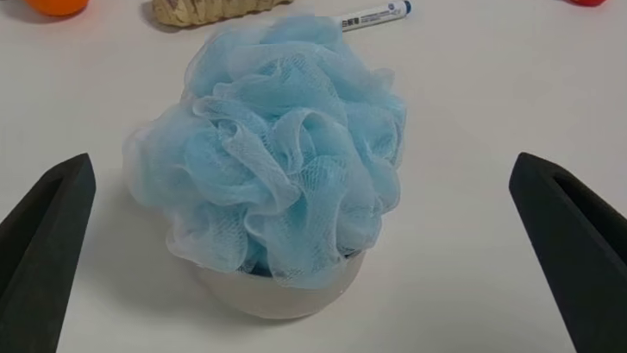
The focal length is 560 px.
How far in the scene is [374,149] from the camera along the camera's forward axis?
274mm

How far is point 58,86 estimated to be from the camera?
1.546ft

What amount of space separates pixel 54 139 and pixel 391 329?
293 millimetres

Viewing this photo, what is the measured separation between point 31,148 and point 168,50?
0.163 meters

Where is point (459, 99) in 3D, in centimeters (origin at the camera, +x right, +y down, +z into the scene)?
(12.1, -6.4, 48.4)

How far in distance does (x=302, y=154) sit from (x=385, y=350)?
14.0 cm

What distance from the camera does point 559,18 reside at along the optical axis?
0.585 meters

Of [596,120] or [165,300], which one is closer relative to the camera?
[165,300]

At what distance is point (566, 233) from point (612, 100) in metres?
0.441

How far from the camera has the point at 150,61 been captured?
0.504 metres

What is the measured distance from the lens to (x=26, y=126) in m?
0.433

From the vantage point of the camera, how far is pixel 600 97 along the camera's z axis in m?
0.494

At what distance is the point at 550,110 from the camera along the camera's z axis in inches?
18.86

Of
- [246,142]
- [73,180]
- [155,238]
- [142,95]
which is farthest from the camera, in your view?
[142,95]

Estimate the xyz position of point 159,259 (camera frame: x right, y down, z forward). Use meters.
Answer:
(-0.100, 0.053, 0.350)

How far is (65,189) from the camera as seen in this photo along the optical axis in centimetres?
10.2

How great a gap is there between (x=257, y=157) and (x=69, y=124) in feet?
0.882

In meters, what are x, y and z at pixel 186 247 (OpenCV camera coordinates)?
(-0.061, 0.034, 0.263)

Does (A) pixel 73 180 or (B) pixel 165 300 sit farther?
(B) pixel 165 300

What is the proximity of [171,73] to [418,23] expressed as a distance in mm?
249

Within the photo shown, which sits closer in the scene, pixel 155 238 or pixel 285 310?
pixel 285 310

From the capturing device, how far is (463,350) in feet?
1.066

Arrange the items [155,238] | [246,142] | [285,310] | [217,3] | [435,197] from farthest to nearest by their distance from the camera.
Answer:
[217,3]
[435,197]
[155,238]
[285,310]
[246,142]
